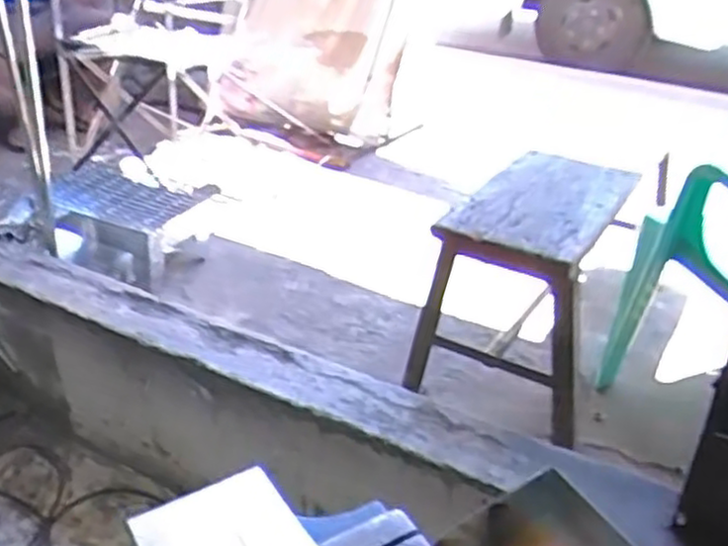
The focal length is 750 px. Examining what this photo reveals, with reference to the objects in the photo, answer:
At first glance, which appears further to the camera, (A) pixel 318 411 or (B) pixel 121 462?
(B) pixel 121 462

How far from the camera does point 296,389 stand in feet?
4.21

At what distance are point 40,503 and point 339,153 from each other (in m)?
1.35

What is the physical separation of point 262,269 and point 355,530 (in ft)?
4.32

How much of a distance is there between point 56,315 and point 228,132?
1069 mm

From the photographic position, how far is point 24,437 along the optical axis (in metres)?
1.65

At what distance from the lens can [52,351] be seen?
1.59 meters

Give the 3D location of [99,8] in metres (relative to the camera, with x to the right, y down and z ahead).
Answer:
(-0.823, -0.823, 2.320)

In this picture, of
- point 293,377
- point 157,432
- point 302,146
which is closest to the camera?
point 293,377

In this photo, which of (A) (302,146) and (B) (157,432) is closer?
(B) (157,432)

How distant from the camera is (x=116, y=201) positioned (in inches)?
69.16

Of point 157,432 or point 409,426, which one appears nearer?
point 409,426

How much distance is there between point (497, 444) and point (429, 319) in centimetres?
26.2

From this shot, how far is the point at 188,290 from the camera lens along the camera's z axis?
1.78m

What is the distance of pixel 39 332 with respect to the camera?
157.1 cm

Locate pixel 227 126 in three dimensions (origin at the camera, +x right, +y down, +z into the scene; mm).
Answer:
(-438, -473, 2405)

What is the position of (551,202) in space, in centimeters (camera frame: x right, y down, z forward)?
(33.1, -12.5, 131.8)

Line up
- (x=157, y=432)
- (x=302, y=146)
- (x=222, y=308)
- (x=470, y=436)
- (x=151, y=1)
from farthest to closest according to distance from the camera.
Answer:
1. (x=302, y=146)
2. (x=151, y=1)
3. (x=222, y=308)
4. (x=157, y=432)
5. (x=470, y=436)

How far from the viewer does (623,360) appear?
1.55m

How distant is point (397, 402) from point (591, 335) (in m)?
0.56

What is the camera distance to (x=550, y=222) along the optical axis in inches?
49.42

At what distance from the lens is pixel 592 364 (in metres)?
1.55

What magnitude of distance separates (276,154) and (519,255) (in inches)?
56.10
